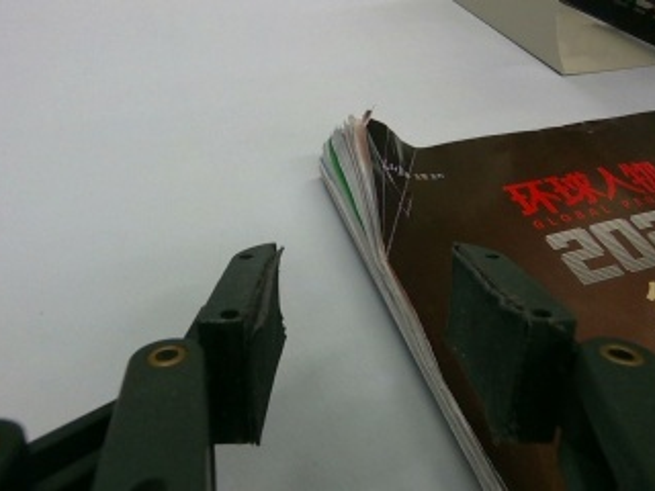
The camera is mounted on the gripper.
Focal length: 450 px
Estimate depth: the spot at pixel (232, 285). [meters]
Roughly 0.083 meters

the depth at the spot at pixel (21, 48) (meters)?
Roughly 0.236 meters

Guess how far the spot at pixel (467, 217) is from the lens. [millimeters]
Roughly 166 millimeters

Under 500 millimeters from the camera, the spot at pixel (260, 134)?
Yes

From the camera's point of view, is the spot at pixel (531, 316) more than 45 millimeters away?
Yes

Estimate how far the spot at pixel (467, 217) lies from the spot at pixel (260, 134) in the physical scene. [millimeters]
Roughly 98 millimeters

